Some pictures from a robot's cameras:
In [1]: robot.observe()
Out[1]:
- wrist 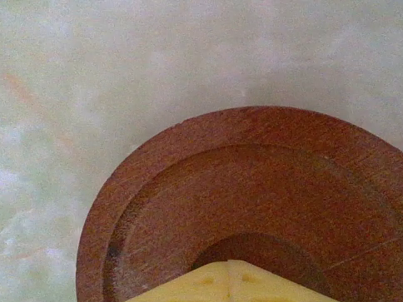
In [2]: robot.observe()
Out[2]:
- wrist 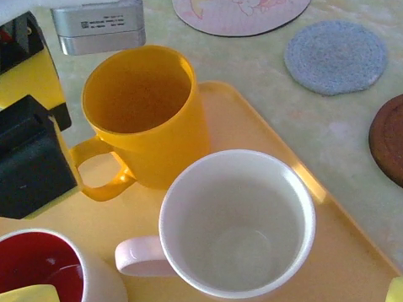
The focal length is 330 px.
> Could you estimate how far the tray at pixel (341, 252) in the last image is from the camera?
Looks like 246mm.
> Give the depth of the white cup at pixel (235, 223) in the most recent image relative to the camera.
Looks like 254mm.
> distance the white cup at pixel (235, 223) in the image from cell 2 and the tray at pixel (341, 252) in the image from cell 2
Close to 85mm.
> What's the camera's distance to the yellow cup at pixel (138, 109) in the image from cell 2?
The yellow cup at pixel (138, 109) in the image from cell 2 sits about 295mm away.
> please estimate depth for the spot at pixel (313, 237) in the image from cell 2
About 158mm from the camera.
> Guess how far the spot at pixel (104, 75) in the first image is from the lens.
Close to 101mm.
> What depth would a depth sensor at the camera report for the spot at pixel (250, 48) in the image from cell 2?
Somewhere near 380mm.
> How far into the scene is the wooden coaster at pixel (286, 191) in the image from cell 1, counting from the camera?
Around 80mm.
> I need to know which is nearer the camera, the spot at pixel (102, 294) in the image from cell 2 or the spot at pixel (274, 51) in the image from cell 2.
Pretty sure it's the spot at pixel (102, 294) in the image from cell 2.
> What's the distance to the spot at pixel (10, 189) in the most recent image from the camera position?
Depth: 160mm.
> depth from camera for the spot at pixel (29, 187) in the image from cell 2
I'd say 163mm.
